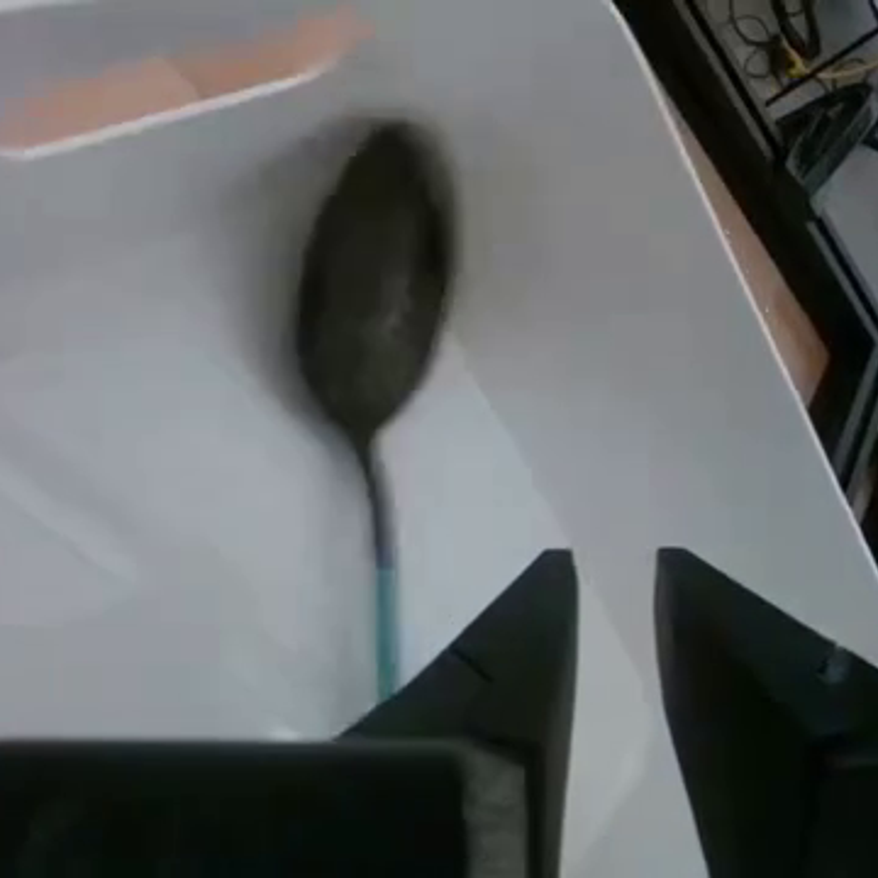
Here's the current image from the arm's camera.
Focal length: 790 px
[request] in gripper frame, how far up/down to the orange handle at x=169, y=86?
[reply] 7cm up
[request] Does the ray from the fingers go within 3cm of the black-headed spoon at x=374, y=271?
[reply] Nope
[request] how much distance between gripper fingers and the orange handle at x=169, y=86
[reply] 14cm
